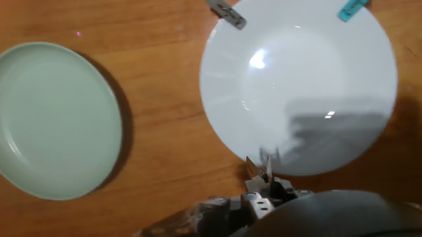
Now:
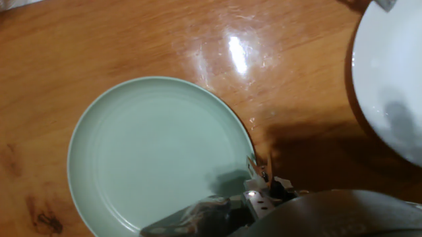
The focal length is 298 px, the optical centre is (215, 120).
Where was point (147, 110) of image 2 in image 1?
[49, 70]
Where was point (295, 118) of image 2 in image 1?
[165, 101]
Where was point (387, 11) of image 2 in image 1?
[237, 29]
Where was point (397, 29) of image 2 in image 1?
[248, 45]
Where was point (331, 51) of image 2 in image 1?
[200, 52]
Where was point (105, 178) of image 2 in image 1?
[9, 119]
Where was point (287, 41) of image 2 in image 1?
[168, 36]
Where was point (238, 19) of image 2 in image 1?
[132, 9]
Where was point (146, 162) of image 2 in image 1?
[43, 112]
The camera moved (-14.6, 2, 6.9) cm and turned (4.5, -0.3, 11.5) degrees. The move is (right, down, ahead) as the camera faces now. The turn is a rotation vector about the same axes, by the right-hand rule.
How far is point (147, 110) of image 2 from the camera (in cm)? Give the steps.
Same point in image 1: (49, 70)
Lens distortion: small
Without the rotation = (49, 70) rotated by (-4.5, 0.3, -11.5) degrees = (48, 127)
Disparity in x = 48 − 147 = -99 px
Pixels from centre = 48 − 215 = -167 px
Depth = (focal length × move right − pixels from centre × move ahead) / disparity = (298 × (-14.6) − (-167) × 6.9) / (-99) = (-4350.8 − (-1152.3)) / (-99) = -3198.5 / (-99) = 32.3 cm
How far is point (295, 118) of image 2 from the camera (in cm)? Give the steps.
Same point in image 1: (165, 101)
Lens distortion: small
Without the rotation = (165, 101) rotated by (-4.5, 0.3, -11.5) degrees = (166, 134)
Disparity in x = 166 − 295 = -129 px
Pixels from centre = 166 − 215 = -49 px
Depth = (focal length × move right − pixels from centre × move ahead) / disparity = (298 × (-14.6) − (-49) × 6.9) / (-129) = (-4350.8 − (-338.1)) / (-129) = -4012.7 / (-129) = 31.1 cm
